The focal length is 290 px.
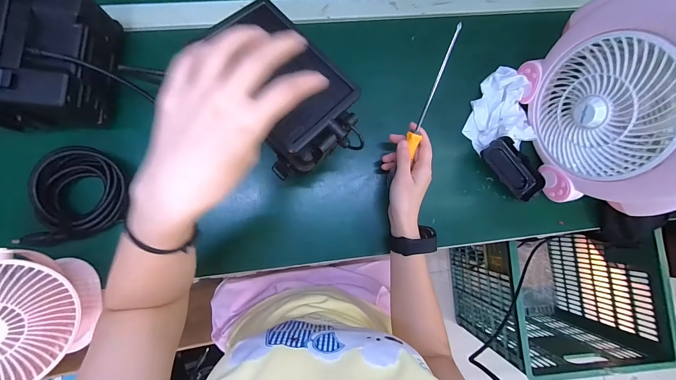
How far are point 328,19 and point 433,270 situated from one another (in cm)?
100.0

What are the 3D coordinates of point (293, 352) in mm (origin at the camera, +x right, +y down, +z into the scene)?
(-40, 147, 259)

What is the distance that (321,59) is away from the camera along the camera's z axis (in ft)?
1.121

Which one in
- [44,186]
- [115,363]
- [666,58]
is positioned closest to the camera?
[115,363]

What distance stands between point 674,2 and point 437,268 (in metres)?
1.007

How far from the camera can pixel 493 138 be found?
469 millimetres

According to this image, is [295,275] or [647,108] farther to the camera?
[295,275]

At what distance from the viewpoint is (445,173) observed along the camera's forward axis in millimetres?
481

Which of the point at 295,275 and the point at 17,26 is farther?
the point at 295,275

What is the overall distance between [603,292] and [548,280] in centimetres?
19.2

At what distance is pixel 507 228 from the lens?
48.3cm

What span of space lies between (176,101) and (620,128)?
1.609 feet

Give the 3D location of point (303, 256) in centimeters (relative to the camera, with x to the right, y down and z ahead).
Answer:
(-5.4, 10.5, 45.4)

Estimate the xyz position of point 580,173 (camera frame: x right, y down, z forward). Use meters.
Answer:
(0.351, -0.024, 0.413)

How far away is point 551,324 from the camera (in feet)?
3.544

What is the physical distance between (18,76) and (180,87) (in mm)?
307

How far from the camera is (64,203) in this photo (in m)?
0.413

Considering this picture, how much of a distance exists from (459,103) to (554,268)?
0.983 m

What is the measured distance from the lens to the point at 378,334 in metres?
0.301

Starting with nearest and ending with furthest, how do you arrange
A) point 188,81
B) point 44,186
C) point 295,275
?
point 188,81, point 44,186, point 295,275

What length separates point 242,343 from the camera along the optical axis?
0.906ft

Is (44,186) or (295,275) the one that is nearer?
(44,186)

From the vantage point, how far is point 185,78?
0.206 meters
